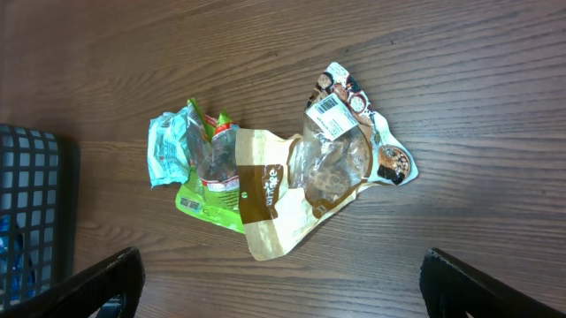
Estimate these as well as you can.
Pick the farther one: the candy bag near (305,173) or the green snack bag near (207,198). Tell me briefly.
The green snack bag lies farther out.

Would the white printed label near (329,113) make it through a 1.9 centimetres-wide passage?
no

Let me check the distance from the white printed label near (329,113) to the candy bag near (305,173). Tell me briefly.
Estimated: 7.3 centimetres.

